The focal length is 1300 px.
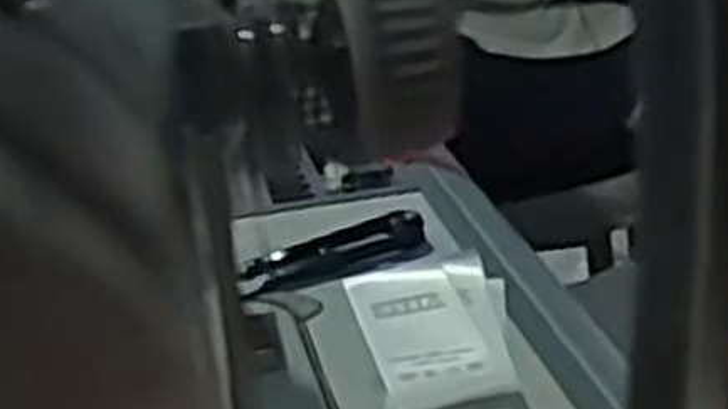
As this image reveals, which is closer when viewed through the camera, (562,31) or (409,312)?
(409,312)

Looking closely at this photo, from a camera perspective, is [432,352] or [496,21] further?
[496,21]

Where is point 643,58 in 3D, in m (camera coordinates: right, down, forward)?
(0.290, -0.153, 1.387)

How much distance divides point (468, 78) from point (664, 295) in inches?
11.38

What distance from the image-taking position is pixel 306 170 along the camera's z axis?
66.1 centimetres

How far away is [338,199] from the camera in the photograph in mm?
604

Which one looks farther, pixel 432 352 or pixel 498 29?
pixel 498 29

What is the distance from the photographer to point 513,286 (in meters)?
0.522

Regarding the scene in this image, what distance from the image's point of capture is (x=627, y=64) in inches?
53.86

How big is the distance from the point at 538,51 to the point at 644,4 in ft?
0.445

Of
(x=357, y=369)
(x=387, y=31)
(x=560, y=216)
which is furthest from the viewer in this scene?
(x=560, y=216)

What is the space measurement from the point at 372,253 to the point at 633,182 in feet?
2.874

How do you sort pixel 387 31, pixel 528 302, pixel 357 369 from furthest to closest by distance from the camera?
pixel 387 31 → pixel 528 302 → pixel 357 369

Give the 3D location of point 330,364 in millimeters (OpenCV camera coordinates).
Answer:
(-12, 57, 470)

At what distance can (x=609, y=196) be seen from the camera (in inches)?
55.16

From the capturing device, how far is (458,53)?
128.6cm

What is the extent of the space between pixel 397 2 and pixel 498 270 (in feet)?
2.427

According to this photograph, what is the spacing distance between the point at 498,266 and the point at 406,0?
2.425 feet

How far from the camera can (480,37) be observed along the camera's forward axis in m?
1.292

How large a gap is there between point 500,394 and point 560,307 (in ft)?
0.293

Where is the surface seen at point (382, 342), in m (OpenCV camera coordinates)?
(0.007, 0.051, 0.482)

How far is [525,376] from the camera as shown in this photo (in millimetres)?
455

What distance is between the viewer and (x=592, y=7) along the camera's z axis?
1293 millimetres
